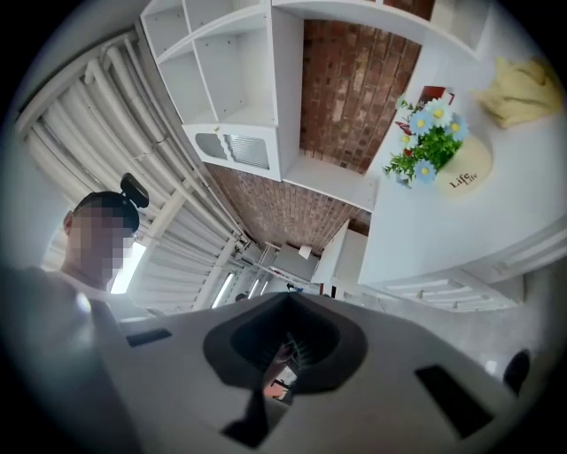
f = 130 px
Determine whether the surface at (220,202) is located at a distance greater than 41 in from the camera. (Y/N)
Y
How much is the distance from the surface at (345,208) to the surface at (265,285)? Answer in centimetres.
399.5 cm
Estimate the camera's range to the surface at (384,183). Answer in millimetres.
Looks like 578 mm.
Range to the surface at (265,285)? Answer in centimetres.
426.5 cm from the camera.
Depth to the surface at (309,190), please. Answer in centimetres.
About 117.3 cm from the camera.
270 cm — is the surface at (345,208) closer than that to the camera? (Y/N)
Y
